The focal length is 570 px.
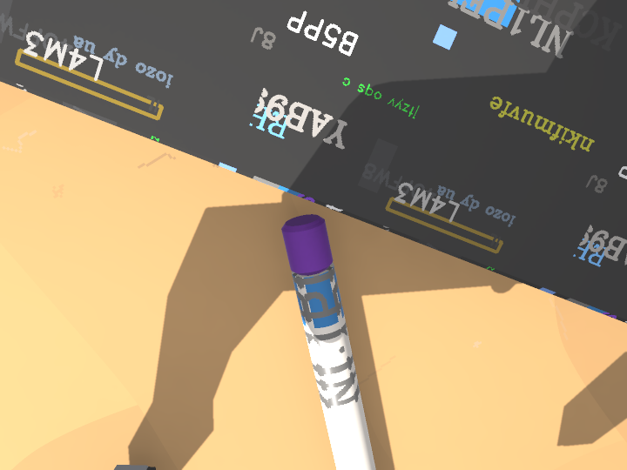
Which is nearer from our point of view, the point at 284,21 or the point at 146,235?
the point at 284,21

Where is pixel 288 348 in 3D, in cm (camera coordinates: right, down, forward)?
(-0.6, 2.7, 13.5)

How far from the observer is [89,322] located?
0.422 ft

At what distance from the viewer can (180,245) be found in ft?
0.412

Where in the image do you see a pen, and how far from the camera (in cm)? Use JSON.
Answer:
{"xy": [328, 340], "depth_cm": 12.5}

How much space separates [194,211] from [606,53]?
84mm

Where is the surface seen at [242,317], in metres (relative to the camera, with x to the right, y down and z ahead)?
(-0.016, 0.019, 0.132)

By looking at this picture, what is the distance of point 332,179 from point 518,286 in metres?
0.061

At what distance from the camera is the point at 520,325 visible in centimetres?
13.9

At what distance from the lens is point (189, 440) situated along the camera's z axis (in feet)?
0.458

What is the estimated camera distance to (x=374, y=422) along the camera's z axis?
0.143 metres

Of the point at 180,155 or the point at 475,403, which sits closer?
the point at 180,155

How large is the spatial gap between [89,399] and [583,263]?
112mm

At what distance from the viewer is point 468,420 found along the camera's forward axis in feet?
0.477

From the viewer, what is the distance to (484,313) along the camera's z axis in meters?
0.137

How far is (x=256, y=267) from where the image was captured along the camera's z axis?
12.9 cm

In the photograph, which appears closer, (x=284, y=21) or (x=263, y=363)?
(x=284, y=21)

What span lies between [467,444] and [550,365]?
2.9cm
